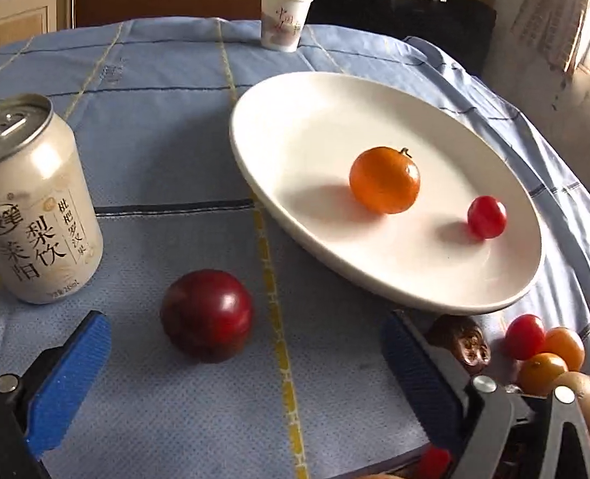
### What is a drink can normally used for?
It is normally used to hold a beverage for someone to drink.

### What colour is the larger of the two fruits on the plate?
The larger fruit on the plate is orange.

### Give me the range from the camera to the blue checked cloth seen at (168, 169). Use cm. Digits only.
21.4

### How far apart are the blue checked cloth seen at (168, 169) and pixel (284, 187) in real space, point to point (cm)? Digits only.
8.1

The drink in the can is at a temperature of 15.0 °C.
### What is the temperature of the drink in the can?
The drink in the can is at 15.0 °C.

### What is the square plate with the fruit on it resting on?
The plate is rounded, not square.

### Determine the additional camera distance of pixel (327, 16) over pixel (333, 337). Use cm. Digits only.
86.8

